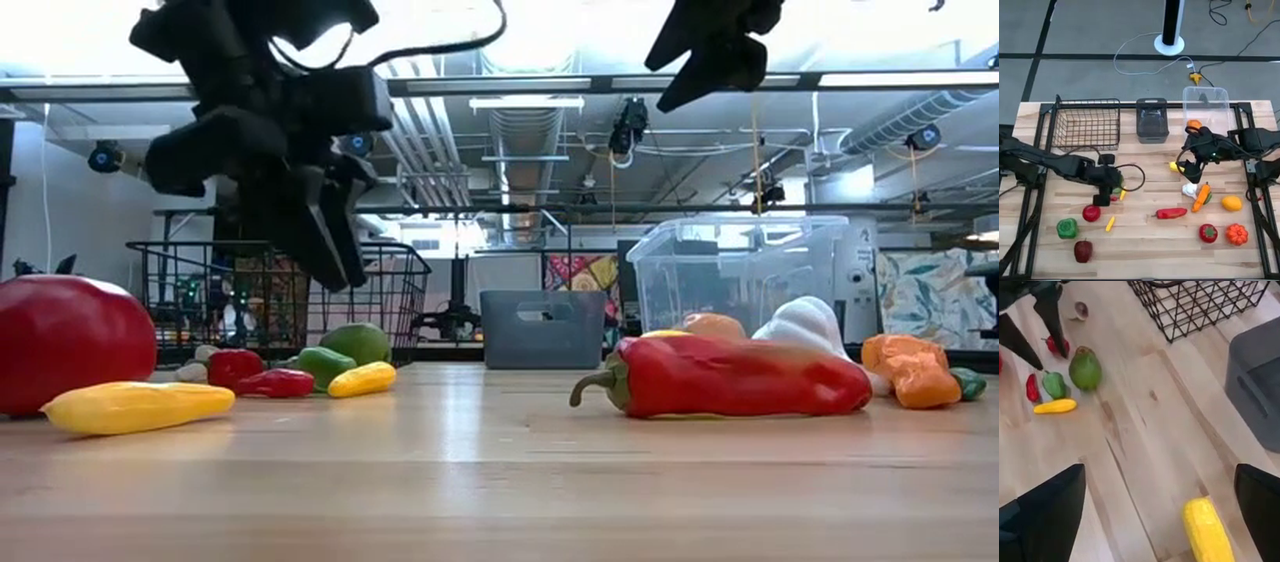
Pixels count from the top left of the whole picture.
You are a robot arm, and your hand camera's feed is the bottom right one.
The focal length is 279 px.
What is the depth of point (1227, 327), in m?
0.428
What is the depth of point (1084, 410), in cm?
38.9
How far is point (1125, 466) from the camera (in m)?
0.351
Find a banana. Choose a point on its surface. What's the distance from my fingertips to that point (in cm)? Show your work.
Where the fingertips would meet: at (1168, 479), depth ≈ 10.9 cm
Banana: at (1211, 541), depth ≈ 27.9 cm
Forward = object depth - fingertip depth = 27.9 - 10.9 = 17.0 cm
Right of the fingertips ≈ 6.0 cm
Down from the fingertips ≈ 9.2 cm
Distance = √(forward² + right² + down²) = √(17.0² + 6.0² + 9.2²) = 20.2 cm
